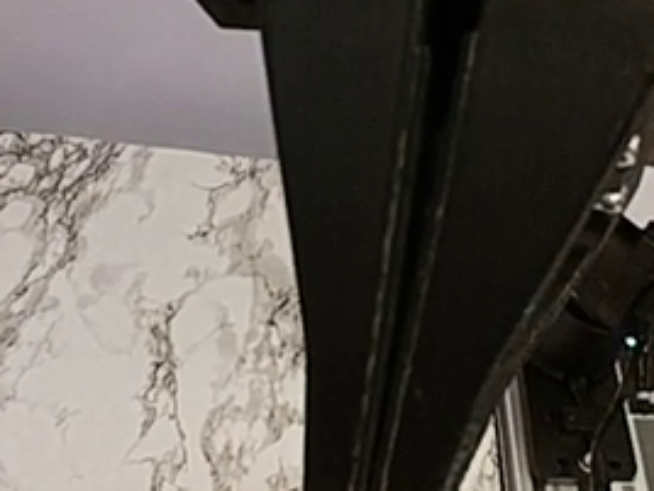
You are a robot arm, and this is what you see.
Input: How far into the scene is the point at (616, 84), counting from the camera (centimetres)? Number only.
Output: 7.3
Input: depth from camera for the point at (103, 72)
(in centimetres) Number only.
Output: 64.0
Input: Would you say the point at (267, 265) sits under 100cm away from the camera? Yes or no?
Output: yes
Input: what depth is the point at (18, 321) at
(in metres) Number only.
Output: 0.507
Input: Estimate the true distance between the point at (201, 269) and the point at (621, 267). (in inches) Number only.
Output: 10.9
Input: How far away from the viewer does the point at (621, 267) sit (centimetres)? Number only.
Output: 42.9
